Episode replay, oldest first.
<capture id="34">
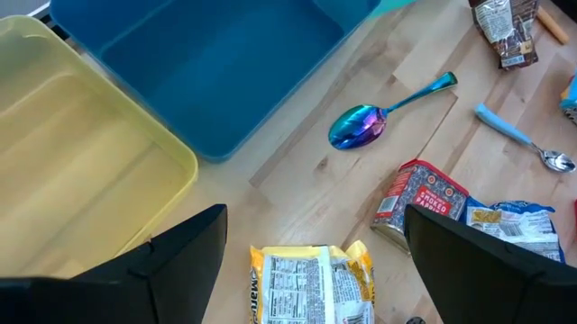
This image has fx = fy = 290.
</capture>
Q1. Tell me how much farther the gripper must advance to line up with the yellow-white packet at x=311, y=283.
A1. 103 millimetres

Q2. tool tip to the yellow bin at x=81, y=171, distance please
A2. 251 millimetres

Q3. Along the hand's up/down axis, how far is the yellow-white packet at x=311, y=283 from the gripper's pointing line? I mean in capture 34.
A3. down 126 millimetres

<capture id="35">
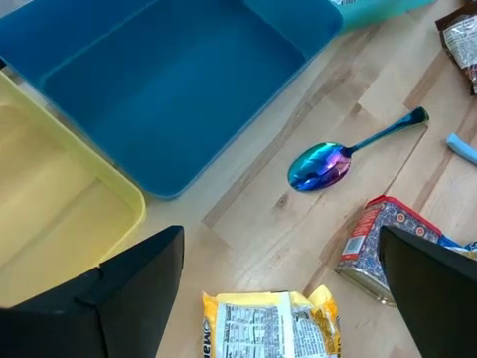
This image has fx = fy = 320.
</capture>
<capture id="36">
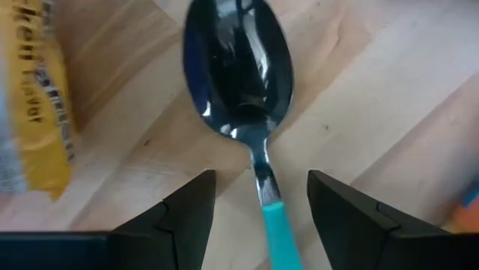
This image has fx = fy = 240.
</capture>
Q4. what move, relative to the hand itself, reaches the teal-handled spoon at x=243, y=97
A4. left 9 millimetres, up 38 millimetres and back 5 millimetres

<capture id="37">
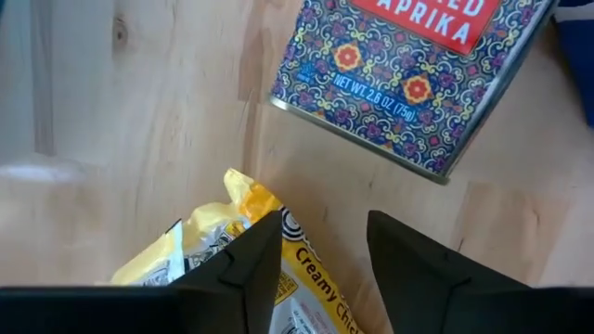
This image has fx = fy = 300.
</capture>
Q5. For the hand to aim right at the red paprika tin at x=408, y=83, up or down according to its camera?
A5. up

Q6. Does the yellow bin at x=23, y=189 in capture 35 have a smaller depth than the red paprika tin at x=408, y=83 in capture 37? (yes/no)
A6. no

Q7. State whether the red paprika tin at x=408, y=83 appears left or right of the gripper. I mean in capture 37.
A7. right

